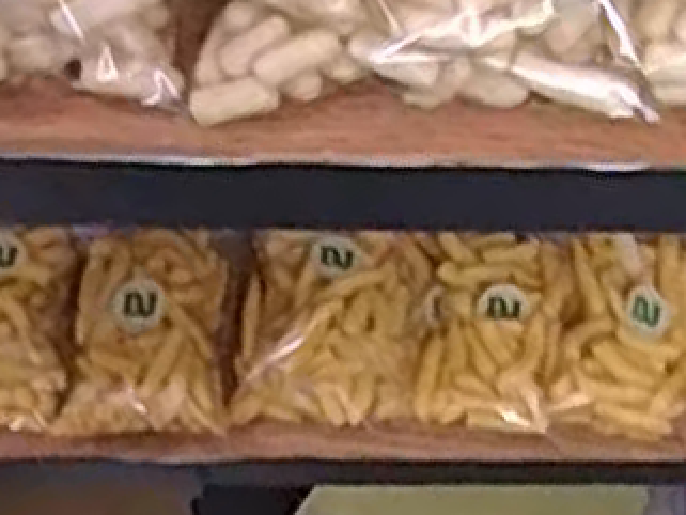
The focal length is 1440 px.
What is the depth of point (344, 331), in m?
0.763
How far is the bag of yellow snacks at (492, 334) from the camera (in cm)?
79.6
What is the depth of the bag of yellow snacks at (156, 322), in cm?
79.2
